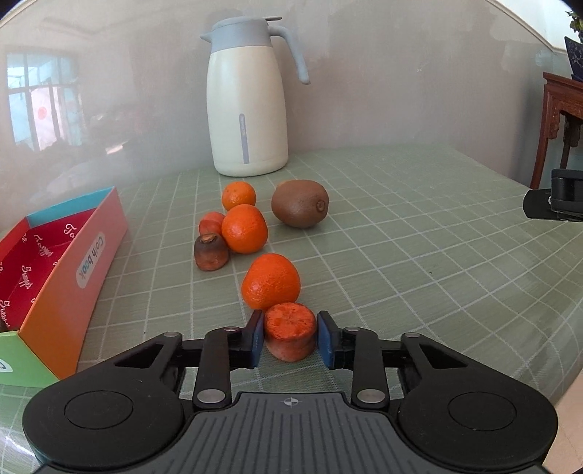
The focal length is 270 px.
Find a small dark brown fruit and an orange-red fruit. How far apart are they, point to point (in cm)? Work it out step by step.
Small dark brown fruit: at (298, 201), depth ≈ 24.3 cm
Orange-red fruit: at (272, 282), depth ≈ 15.9 cm
Difference in the image plane ≈ 6.5 cm
Depth difference = 24.3 - 15.9 = 8.4 cm
Total distance = √(difference in the image plane² + depth difference²) = √(6.5² + 8.4²) = 10.6 cm
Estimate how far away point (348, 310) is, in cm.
17.4
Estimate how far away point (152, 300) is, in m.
0.19
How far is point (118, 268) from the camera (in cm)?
22.6
